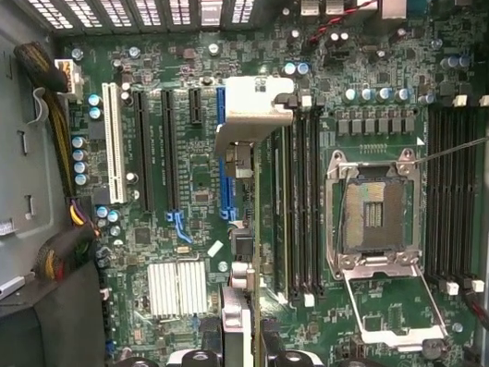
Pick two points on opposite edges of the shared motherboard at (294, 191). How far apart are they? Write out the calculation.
Physical size ≈ 30.8 cm
Edge pixels: (90, 199), (481, 185)
Size in the image = √((481 − 90)² + (199 − 185)²) = 391 px
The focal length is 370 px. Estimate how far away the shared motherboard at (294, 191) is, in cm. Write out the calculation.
Depth = focal length × physical size / size in the image = 370 × 30.8 / 391 = 29.1 cm
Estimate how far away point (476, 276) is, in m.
0.29
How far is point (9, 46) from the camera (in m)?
0.20
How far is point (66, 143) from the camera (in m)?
0.26
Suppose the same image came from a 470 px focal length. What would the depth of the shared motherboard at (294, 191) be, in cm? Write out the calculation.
Depth = focal length × physical size / size in the image = 470 × 30.8 / 391 = 37.0 cm
